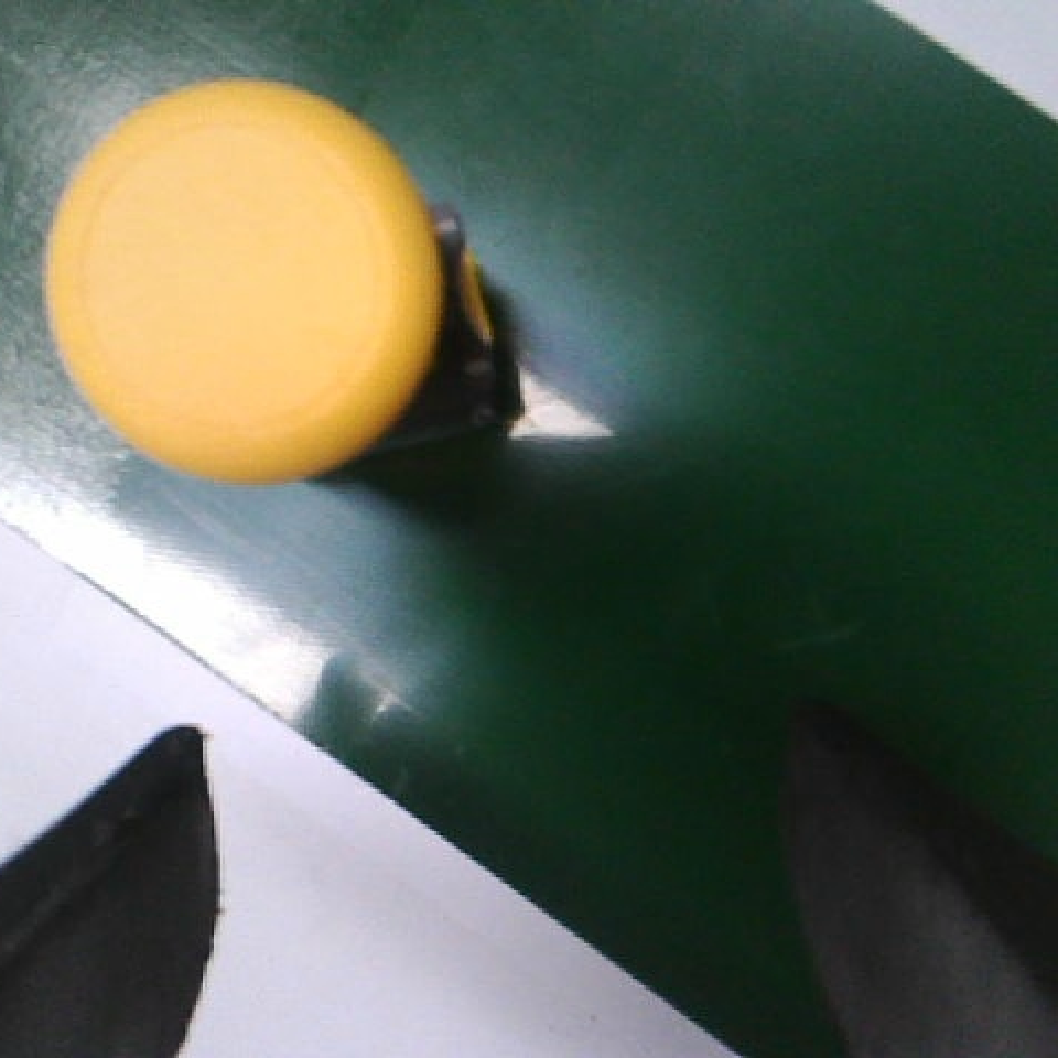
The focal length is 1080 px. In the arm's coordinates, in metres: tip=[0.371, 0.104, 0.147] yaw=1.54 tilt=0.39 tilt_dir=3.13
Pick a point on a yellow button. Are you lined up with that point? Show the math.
Yellow button: at (243, 270)
Spot straight below the gripper: (515, 709)
Gap right in the image: about -0.023 m
Gap up in the image: about 0.051 m
Image right, in the arm's axes = (cos(yaw), sin(yaw)) = (cos(1.54), sin(1.54)) = (0.031, 1.000)
Image up, in the arm's axes = (-sin(yaw), cos(yaw)) = (-1.000, 0.031)
Move = gap right * image right + gap up * image up = -0.023 * (0.031, 1.000) + 0.051 * (-1.000, 0.031) = (-0.052, -0.021) m
Goal = tip + move = (0.371, 0.104) + (-0.052, -0.021) = (0.319, 0.083) m
Length of the move = sqrt((-0.052)^2 + (-0.021)^2) = 0.056 m
Lined up (within 0.02 m)? 0.056 >= 0.02, so no
